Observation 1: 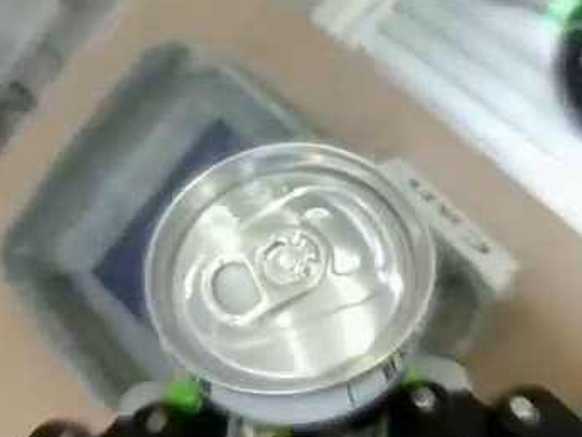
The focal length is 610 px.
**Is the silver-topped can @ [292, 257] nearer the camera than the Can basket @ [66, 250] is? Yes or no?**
Yes

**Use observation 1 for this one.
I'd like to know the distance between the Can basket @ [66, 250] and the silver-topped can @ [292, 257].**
The distance is about 40 cm.

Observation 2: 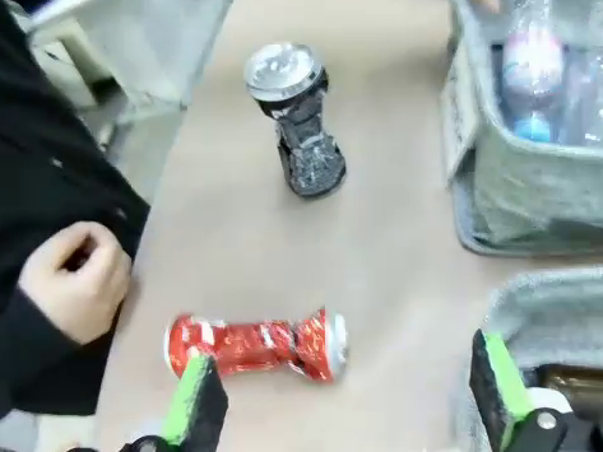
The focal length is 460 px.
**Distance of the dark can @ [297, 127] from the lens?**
Depth: 35 cm.

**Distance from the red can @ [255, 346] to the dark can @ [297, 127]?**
Straight line: 16 cm.

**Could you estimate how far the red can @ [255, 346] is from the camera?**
The depth is 30 cm.

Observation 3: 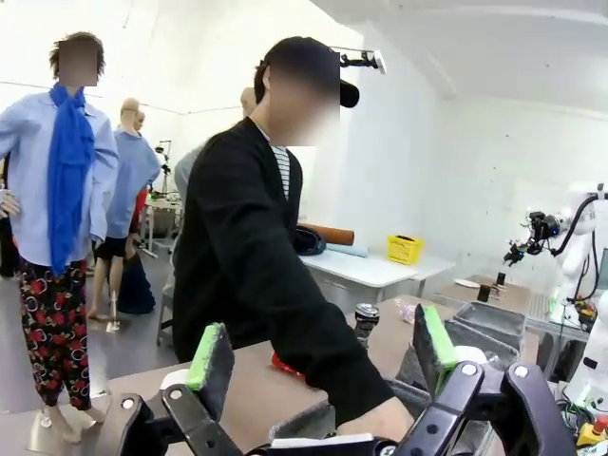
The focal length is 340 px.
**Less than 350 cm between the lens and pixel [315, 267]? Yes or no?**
Yes

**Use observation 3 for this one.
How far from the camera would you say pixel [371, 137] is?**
232 cm.

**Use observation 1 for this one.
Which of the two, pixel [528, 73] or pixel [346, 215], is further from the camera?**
pixel [528, 73]

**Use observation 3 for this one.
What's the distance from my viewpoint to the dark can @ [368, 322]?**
Approximately 72 cm.

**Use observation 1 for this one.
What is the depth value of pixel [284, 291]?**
Roughly 11 cm from the viewpoint.

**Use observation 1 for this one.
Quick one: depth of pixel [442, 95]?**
It's 57 cm away.

